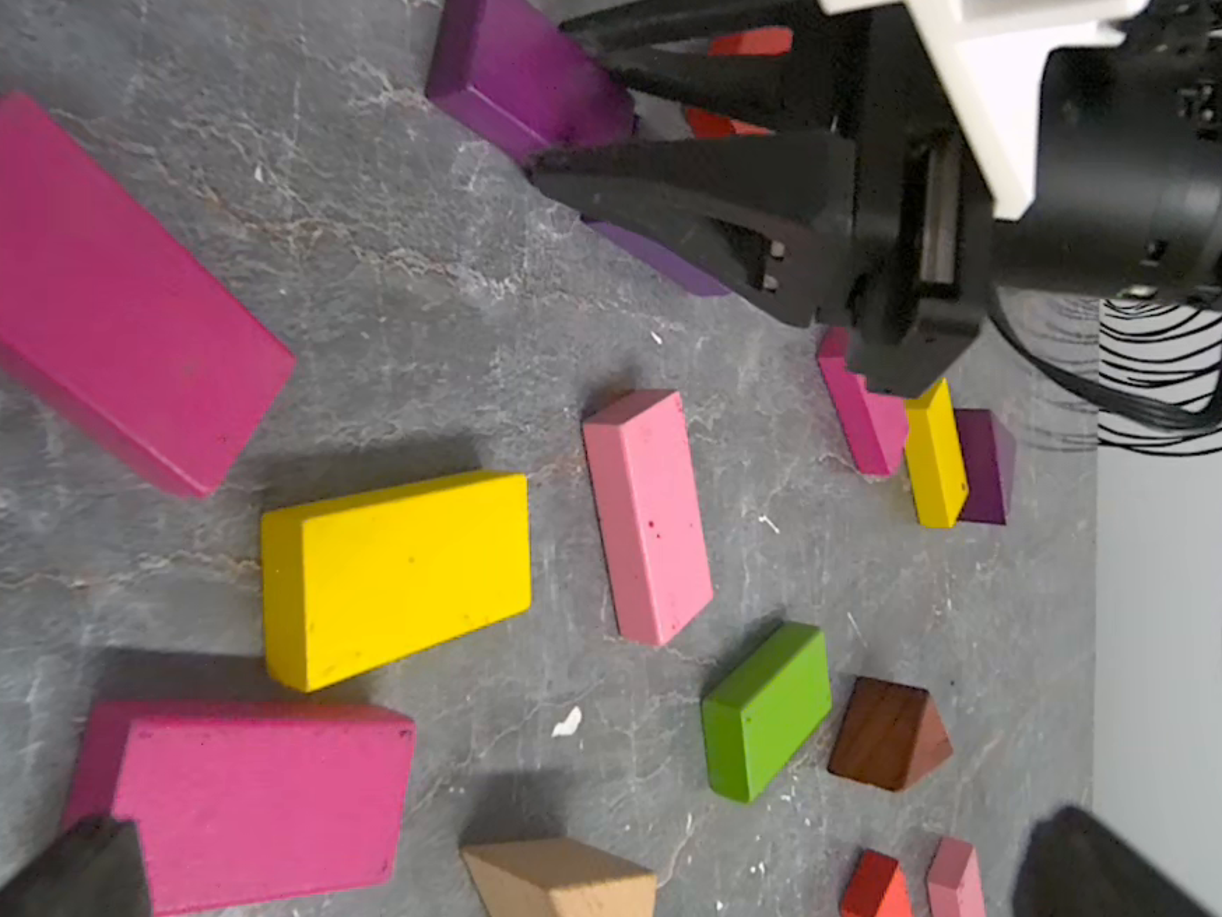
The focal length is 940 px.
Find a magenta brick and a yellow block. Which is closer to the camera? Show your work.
Magenta brick: at (11, 236), depth ~ 13.4 cm
Yellow block: at (393, 569), depth ~ 18.6 cm
Compare the depths: 13.4 < 18.6
Answer: magenta brick
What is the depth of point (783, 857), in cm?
33.3
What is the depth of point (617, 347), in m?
0.269
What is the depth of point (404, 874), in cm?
20.5
